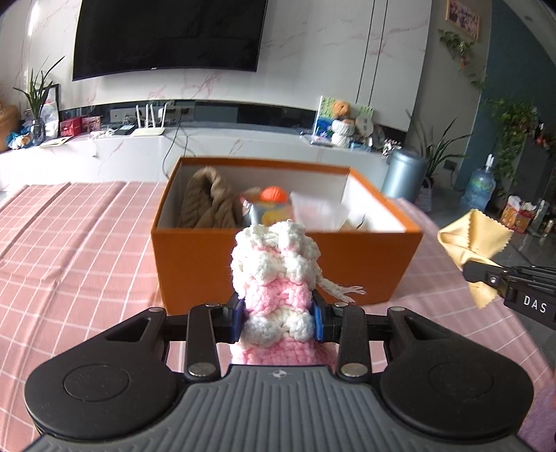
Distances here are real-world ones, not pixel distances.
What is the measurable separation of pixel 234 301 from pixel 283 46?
164.9 cm

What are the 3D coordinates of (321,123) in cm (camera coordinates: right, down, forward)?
(27.8, -71.2, 159.1)

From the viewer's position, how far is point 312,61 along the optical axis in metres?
1.365

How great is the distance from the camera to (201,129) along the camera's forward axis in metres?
1.430

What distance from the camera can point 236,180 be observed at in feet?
1.353

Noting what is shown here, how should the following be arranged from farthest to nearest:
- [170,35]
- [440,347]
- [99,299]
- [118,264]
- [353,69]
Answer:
[353,69]
[170,35]
[118,264]
[99,299]
[440,347]

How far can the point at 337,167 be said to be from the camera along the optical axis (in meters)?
0.439

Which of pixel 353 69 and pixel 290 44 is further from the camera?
pixel 353 69

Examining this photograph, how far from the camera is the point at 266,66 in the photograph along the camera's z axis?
53.20 inches

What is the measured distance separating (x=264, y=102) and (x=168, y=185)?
4.668 ft

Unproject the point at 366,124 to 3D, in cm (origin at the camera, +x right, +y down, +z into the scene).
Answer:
(58.5, -72.3, 157.1)

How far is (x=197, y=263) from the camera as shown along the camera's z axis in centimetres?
23.1

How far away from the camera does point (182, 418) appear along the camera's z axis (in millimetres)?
43

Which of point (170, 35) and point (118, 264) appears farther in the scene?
point (170, 35)

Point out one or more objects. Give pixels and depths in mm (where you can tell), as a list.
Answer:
- pink checked tablecloth (76,243): 331 mm
- coiled tan braided rope (208,203)
- pale translucent bag (320,212): 349 mm
- orange rectangular cardboard box (199,266): 234 mm

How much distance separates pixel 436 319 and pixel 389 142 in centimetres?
160.8

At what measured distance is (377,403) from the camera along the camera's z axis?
0.158 ft

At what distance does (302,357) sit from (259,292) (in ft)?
0.118
